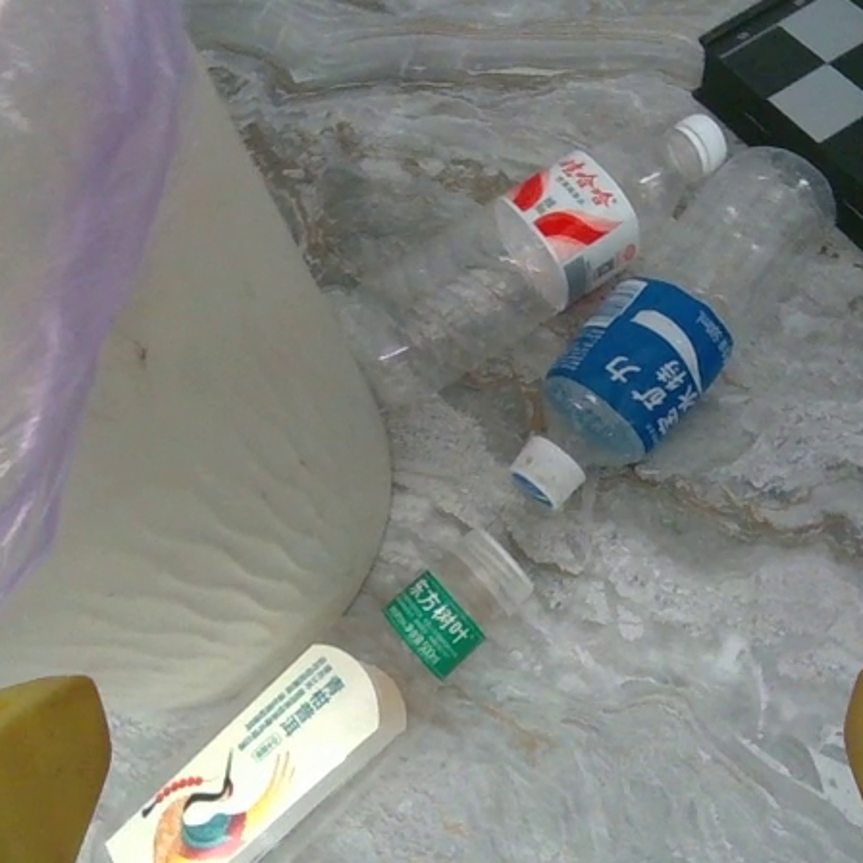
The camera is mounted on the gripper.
Query: Please tell me if, in the camera image, the end effector must shift up or down to be aimed at the orange-white bottle at 266,771.
Result: down
Query: Lining up with the red-label bottle at 569,212 — what's the left/right and up/down move for the gripper? A rough figure will do. Write numbers in words.
Result: five centimetres to the right and one centimetre up
Query: Left or right: where is the blue-label bottle at 646,361 relative to the jaws?
Result: right
Query: How much farther forward along the gripper's axis is the orange-white bottle at 266,771 than the fingertips? A rough figure will do. Write numbers in words.
Result: fourteen centimetres
Query: Is the blue-label bottle at 646,361 beyond where the jaws end up after a 30 centimetres advance along their pointing direction? Answer yes or no.
Result: no
Query: Which way to the orange-white bottle at 266,771 from the tool tip, left or right?
Result: left
Query: tcp to the red-label bottle at 569,212 along the approach axis, how far
A rough figure will do. Write numbers in words.
Result: thirty-one centimetres
